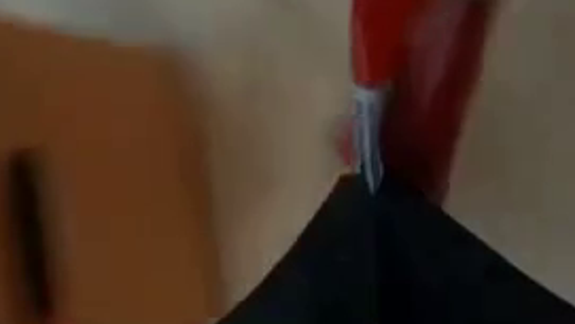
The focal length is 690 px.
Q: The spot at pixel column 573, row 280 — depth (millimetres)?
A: 205 millimeters
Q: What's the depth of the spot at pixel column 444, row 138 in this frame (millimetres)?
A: 108 millimeters
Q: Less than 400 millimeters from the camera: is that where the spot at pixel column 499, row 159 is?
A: yes
